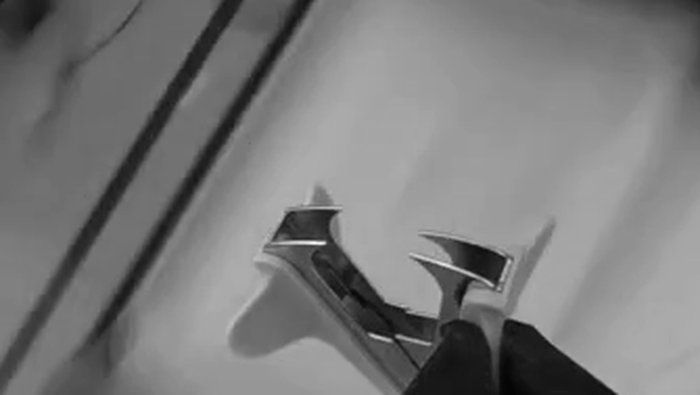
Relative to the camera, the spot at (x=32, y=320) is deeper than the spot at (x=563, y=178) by 154 centimetres.
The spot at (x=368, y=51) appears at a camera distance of 42 centimetres.
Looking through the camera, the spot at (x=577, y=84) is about 34 centimetres away.
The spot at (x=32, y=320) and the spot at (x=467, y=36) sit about 179 centimetres from each other.
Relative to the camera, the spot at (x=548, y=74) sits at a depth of 36 centimetres.
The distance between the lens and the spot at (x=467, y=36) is 39 centimetres.
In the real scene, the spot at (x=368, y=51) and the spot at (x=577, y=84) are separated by 13 centimetres, point to point.
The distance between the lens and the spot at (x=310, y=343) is 38 centimetres.
